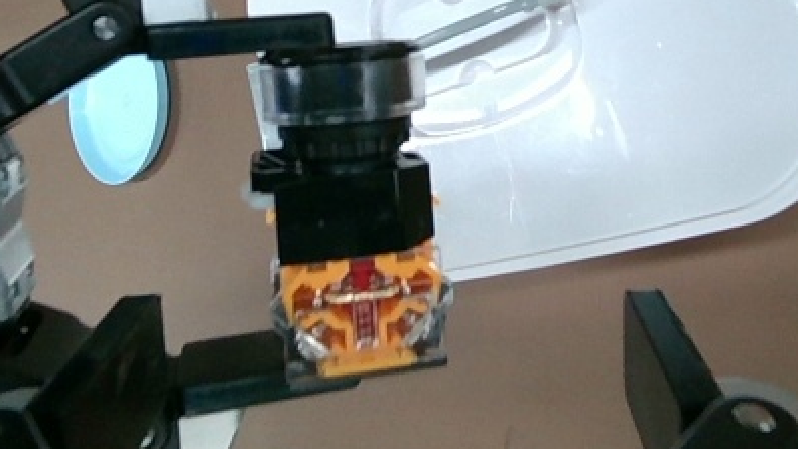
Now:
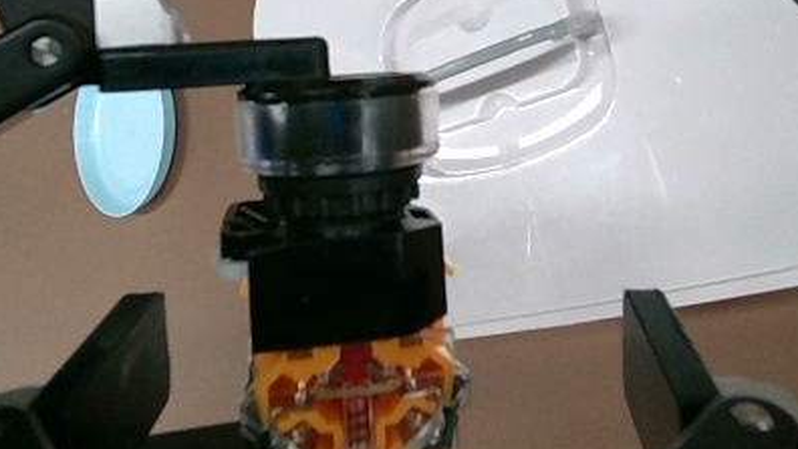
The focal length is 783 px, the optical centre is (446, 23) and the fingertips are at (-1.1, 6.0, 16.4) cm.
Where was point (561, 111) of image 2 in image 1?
[533, 76]
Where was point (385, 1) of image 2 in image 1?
out of view
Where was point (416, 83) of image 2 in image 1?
[406, 49]
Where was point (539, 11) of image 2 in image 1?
out of view
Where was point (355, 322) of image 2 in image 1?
[361, 240]
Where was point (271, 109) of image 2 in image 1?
[287, 72]
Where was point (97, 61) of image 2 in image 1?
[145, 35]
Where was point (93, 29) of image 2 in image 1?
[141, 9]
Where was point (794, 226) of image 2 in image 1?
[735, 174]
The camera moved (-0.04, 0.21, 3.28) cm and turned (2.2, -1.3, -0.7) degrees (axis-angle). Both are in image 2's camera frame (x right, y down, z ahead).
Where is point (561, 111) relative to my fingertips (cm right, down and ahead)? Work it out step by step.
In image 1: (533, 76)
Lens distortion: small, but the parallax is too slight for a reliable depth
Depth by eye ~ 33.7 cm
Right of the camera = (x - centre x) * depth / focal length = (561 - 446) * 33.7 / 783 = 4.9 cm
Down from the camera = (y - centre y) * depth / focal length = (111 - 23) * 33.7 / 783 = 3.8 cm
Offset = (right, down, depth) - fingertips = (4.9, 3.8, 33.7) - (-1.1, 6.0, 16.4) = (6.0, -2.2, 17.3) cm
Between the fingers? no
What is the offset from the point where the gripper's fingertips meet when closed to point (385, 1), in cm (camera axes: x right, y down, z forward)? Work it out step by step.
In image 1: out of view, so can't triangulate
Depth by eye ~ 40.8 cm
Right of the camera = (x - centre x) * depth / focal length = (385 - 446) * 40.8 / 783 = -3.2 cm
Down from the camera = (y - centre y) * depth / focal length = (1 - 23) * 40.8 / 783 = -1.1 cm
Offset = (right, down, depth) - fingertips = (-3.2, -1.1, 40.8) - (-1.1, 6.0, 16.4) = (-2.1, -7.1, 24.4) cm
Between the fingers? no
